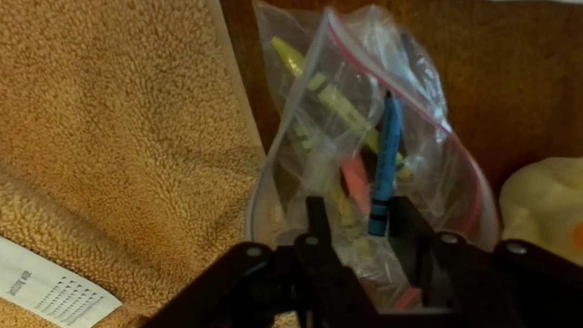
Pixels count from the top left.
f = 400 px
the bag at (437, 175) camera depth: 0.188 metres
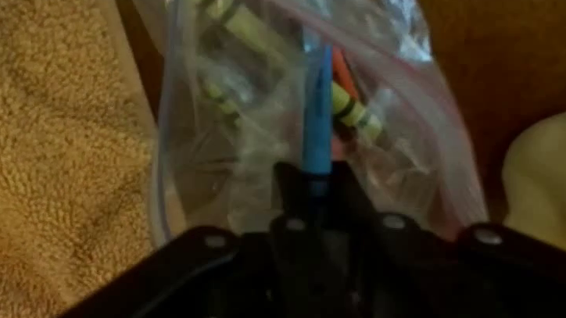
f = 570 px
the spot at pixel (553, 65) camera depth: 0.193 metres
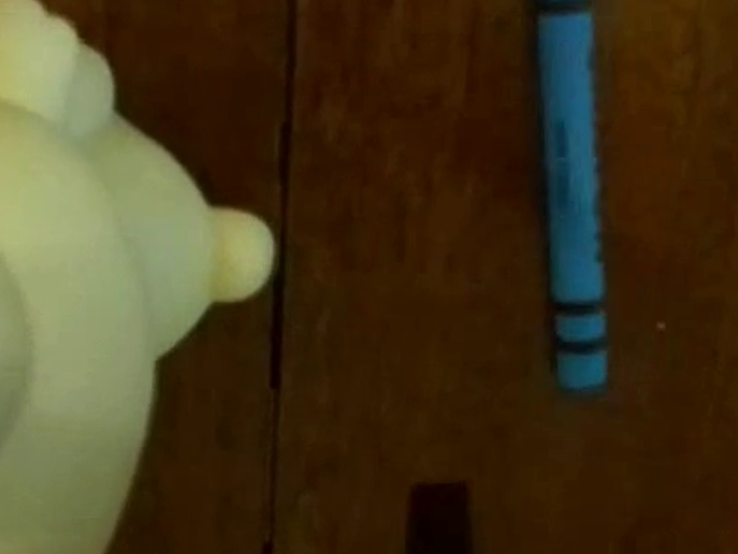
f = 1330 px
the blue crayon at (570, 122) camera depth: 0.200 metres
